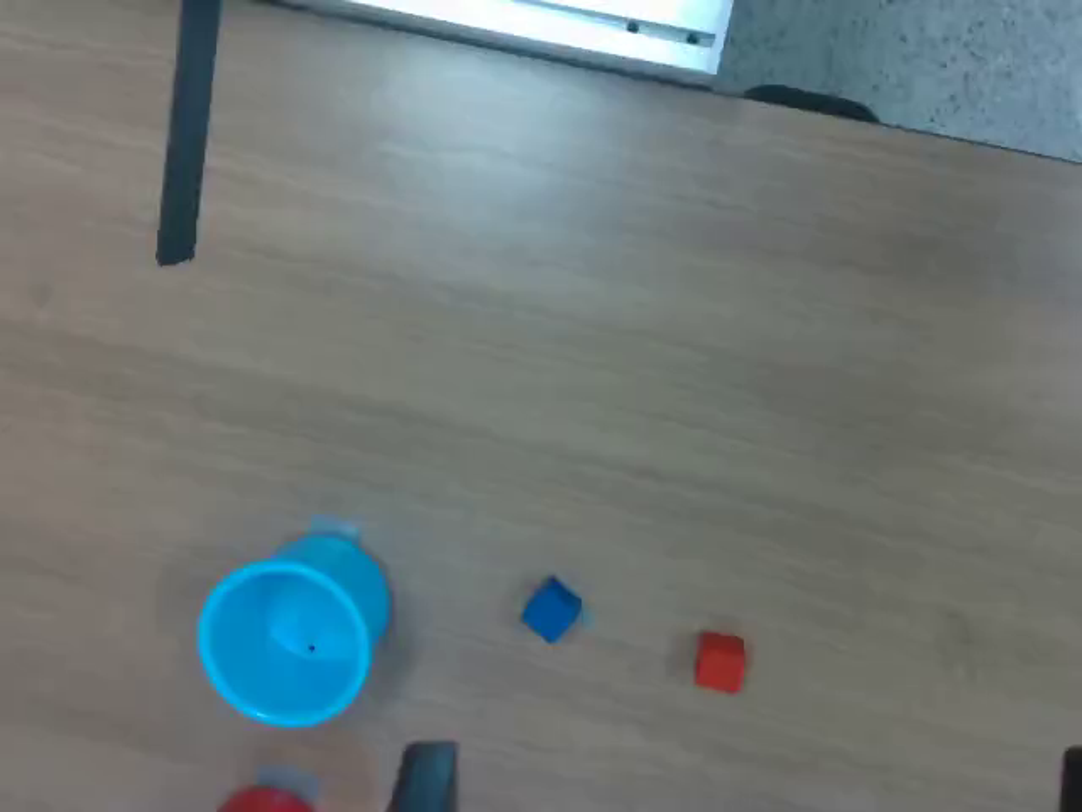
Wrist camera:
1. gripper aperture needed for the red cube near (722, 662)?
2.9 centimetres.
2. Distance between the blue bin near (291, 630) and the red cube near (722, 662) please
26.7 centimetres.
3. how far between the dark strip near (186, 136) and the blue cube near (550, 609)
34.8 centimetres.
